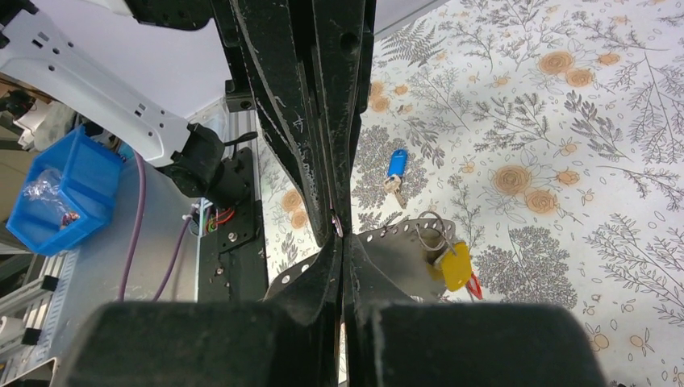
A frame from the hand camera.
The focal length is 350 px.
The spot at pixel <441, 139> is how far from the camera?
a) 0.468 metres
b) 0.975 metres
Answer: a)
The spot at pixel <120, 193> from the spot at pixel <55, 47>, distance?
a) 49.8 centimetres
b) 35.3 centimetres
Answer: a)
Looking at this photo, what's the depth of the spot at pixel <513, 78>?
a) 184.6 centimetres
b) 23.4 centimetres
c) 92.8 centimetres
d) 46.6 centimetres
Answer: d)
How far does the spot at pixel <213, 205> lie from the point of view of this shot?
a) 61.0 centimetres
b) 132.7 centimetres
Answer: a)
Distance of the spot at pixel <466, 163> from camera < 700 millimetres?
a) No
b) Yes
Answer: b)
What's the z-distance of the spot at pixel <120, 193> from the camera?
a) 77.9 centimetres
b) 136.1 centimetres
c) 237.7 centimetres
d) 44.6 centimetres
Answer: a)
